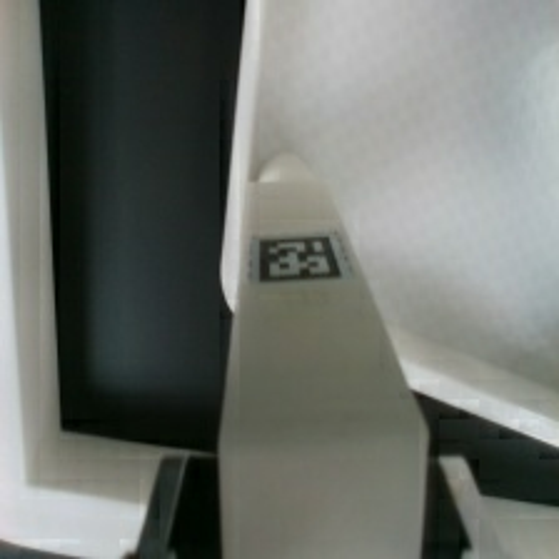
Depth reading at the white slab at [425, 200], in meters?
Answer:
0.191
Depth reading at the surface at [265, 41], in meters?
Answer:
0.181
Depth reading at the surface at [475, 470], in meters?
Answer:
0.215
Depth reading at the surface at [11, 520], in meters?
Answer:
0.193
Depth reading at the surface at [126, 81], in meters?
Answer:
0.187
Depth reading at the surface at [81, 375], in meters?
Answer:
0.213
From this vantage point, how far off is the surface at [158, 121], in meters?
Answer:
0.190
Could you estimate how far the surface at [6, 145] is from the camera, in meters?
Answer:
0.167
